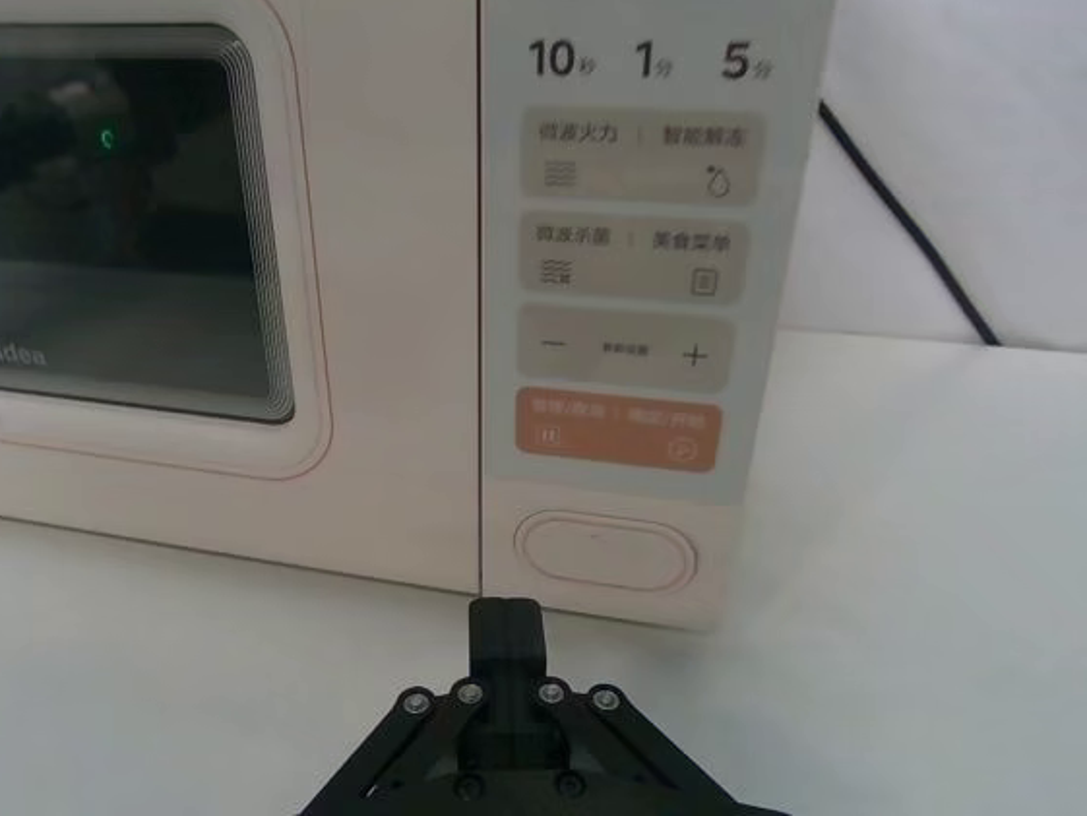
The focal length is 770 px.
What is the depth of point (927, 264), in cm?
45.0
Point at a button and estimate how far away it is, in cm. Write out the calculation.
Pixel: (576, 549)
Edges: (515, 541), (694, 563)
Size in the image = √((694 - 515)² + (563 - 541)²) = 180 px
Real size ≈ 5.6 cm
Distance = focal length · real size / size in the image = 770 · 5.6 / 180 = 24.0 cm
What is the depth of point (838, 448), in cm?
36.7
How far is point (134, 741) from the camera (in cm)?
22.9
